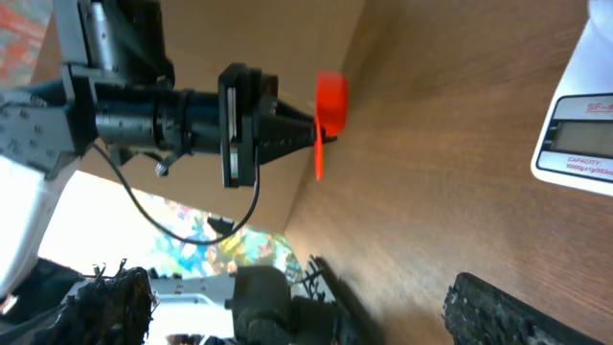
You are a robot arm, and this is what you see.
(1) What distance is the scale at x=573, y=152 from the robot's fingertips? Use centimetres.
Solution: 22.5 centimetres.
